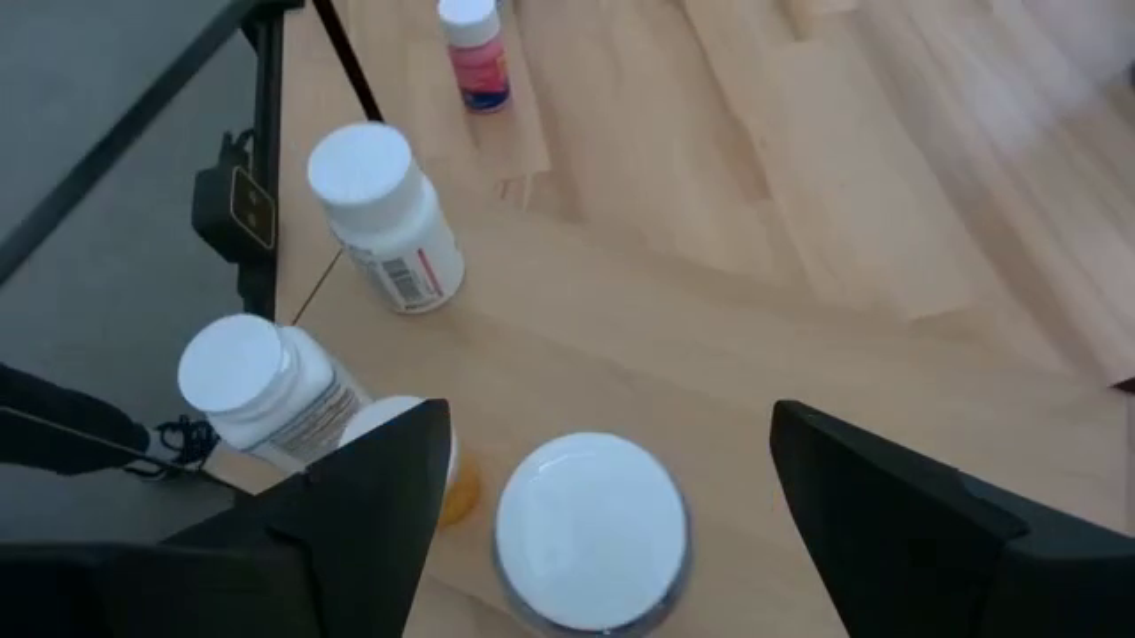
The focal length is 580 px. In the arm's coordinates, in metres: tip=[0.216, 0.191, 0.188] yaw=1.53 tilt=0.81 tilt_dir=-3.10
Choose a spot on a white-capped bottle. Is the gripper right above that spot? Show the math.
White-capped bottle: pixel (589, 529)
Going straight down, the gripper lands at: (618, 453)
Offset right in the picture ≈ -0.006 m
Offset up in the picture ≈ -0.016 m
Picture right, in the arm's axes = (cos(yaw), sin(yaw)) = (cos(1.53), sin(1.53)) = (0.041, 0.999)
Picture up, in the arm's axes = (-sin(yaw), cos(yaw)) = (-0.999, 0.041)
Move = offset right × picture right + offset up × picture up = -0.006 × (0.041, 0.999) + (-0.016) × (-0.999, 0.041) = (0.016, -0.007) m
New position = tip + move = (0.216, 0.191) + (0.016, -0.007) = (0.232, 0.184) m
Length of the move = √(0.016² + (-0.007)²) = 0.017 m
Lined up (within 0.02 m)? 0.017 < 0.02, so yes
